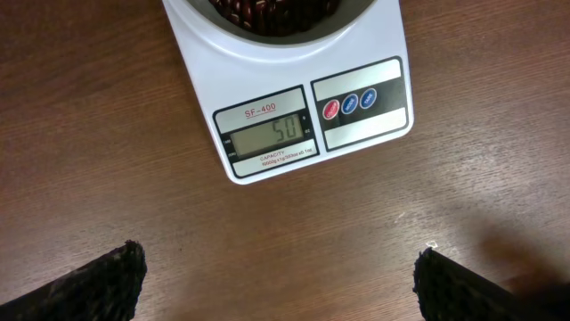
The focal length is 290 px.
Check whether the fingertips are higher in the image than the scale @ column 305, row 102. no
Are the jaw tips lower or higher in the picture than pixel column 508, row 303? higher
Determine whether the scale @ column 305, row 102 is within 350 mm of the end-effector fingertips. yes
